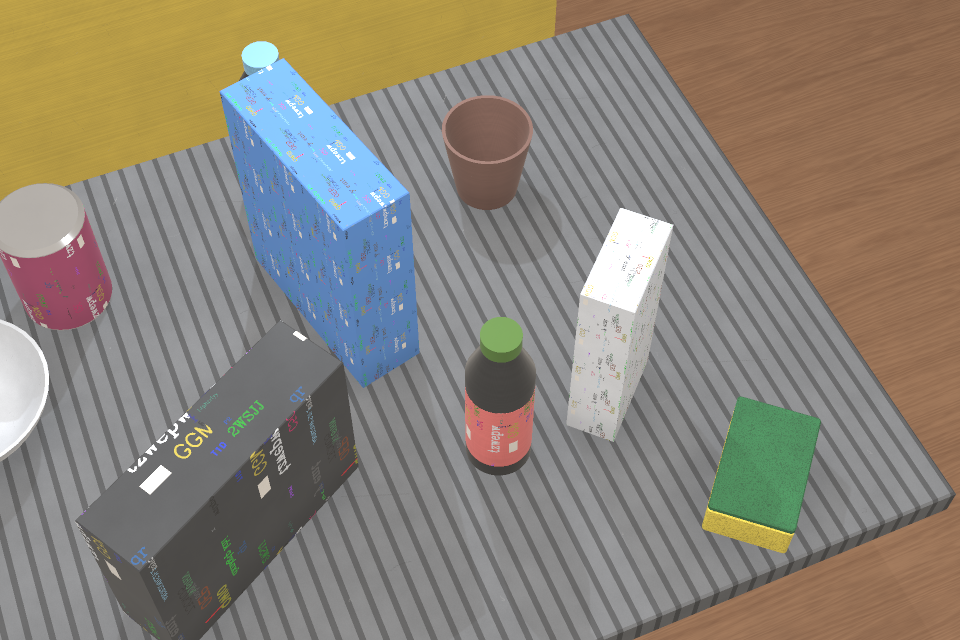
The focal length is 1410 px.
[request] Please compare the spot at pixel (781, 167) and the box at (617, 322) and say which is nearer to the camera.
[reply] box at (617, 322)
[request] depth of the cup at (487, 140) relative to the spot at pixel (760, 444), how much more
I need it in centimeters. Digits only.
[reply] 18.5
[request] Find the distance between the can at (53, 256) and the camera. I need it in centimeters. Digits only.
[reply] 109.1
